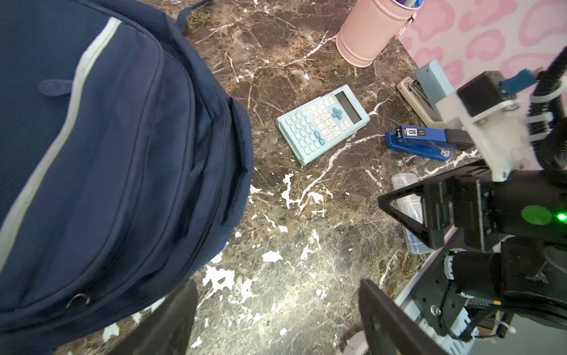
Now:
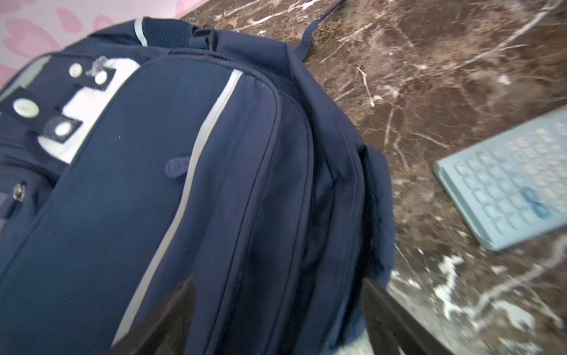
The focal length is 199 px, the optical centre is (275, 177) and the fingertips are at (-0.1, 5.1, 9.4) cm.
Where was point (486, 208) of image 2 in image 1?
[300, 142]
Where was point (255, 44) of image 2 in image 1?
[133, 6]
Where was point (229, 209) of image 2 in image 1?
[125, 120]
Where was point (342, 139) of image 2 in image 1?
[214, 87]
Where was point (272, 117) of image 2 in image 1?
[157, 61]
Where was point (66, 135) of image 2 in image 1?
out of view
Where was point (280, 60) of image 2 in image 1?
[161, 26]
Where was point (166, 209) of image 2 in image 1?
[44, 123]
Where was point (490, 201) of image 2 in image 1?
[302, 138]
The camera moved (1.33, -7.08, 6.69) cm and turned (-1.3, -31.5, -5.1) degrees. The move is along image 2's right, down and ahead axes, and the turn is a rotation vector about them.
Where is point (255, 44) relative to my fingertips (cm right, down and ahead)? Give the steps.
In image 1: (133, 6)
Lens distortion: small, but non-square pixels can throw off triangulation
Estimated depth ≈ 20.5 cm
Right of the camera ≈ -2.1 cm
Down from the camera ≈ -12.8 cm
From the fingertips = (right, down, depth) − fingertips = (-2.1, -12.8, 20.5) − (-0.1, 5.1, 9.4) = (-2.0, -17.9, 11.1) cm
Between the fingers? no
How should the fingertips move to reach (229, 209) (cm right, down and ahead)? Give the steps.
In image 1: (125, 120)
Lens distortion: small
With the camera's turn undone = (125, 120) rotated by (1.3, 31.5, 5.1) degrees = (260, 120)
Shift in y = 120 − 209 = -89 px
Pixels from centre = 120 − 177 = -57 px
Depth = (focal length × move down − pixels from centre × move ahead) ÷ shift = (199 × (-7.08) − (-57) × 6.69) ÷ (-89) = (-1408.92 − (-381.33)) ÷ (-89) = -1027.59 ÷ (-89) = 11.5 cm
Right of the camera = (x − centre x) × depth ÷ focal length = (229 − 275) × 11.5 ÷ 199 = -2.7 cm
Down from the camera = (y − centre y) × depth ÷ focal length = (209 − 177) × 11.5 ÷ 199 = 1.8 cm
From the fingertips = (right, down, depth) − fingertips = (-2.7, 1.8, 11.5) − (-0.1, 5.1, 9.4) = (-2.6, -3.3, 2.1) cm
Between the fingers? no
